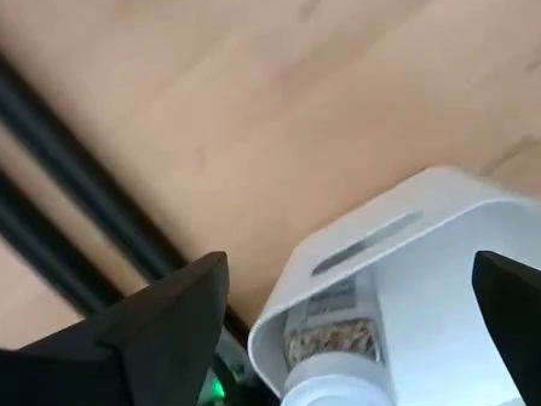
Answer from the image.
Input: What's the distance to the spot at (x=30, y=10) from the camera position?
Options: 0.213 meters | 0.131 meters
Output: 0.213 meters
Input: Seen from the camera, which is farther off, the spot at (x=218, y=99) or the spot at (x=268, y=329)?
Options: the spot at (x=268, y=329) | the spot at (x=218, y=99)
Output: the spot at (x=218, y=99)
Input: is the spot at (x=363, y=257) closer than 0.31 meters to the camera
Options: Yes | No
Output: Yes
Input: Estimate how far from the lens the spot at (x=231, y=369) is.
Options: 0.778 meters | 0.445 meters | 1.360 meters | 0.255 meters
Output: 0.255 meters
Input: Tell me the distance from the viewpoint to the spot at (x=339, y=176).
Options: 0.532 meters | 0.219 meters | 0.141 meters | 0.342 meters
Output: 0.219 meters
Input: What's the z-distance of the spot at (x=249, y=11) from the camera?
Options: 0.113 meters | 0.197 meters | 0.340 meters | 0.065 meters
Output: 0.197 meters
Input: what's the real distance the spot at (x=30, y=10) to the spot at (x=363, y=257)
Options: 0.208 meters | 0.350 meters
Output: 0.208 meters
